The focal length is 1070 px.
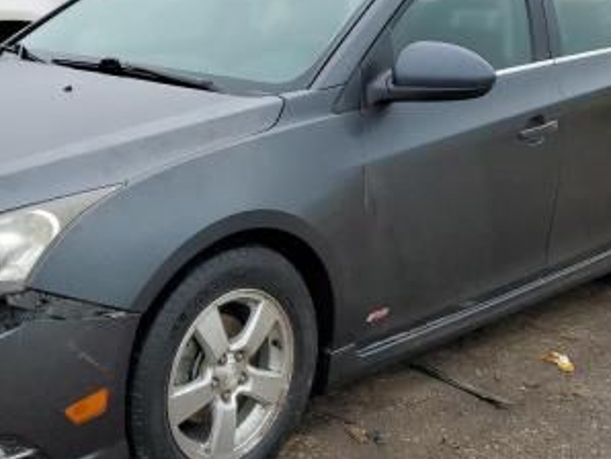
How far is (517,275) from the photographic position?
13.3 feet

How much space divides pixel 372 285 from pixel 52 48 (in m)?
1.52

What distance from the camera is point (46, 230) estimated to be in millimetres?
2549

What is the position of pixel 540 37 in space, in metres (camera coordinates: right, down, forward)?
(0.87, -0.72, 4.14)

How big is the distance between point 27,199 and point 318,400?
156cm

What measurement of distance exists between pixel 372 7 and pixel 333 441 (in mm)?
1406

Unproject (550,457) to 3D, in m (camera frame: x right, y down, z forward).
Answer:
(0.77, 0.72, 3.47)

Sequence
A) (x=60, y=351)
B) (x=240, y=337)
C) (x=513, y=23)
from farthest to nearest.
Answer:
(x=513, y=23), (x=240, y=337), (x=60, y=351)

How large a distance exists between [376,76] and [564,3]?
1302 mm

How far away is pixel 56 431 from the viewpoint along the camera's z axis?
2566 mm

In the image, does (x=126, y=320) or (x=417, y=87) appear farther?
(x=417, y=87)

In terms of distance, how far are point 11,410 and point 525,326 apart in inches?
107

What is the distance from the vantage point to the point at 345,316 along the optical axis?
3296 millimetres

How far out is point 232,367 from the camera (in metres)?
2.97

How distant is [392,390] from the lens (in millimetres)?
3908

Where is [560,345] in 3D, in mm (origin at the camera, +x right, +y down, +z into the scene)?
(1027, 470, 4470)

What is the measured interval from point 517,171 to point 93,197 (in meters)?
1.78

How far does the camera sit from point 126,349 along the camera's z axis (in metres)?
2.64

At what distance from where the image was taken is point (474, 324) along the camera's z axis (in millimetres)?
3875

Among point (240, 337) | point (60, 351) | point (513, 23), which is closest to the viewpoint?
point (60, 351)

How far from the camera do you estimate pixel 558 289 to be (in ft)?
14.3

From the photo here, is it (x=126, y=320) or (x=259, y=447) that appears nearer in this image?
(x=126, y=320)

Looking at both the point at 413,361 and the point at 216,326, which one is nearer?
the point at 216,326
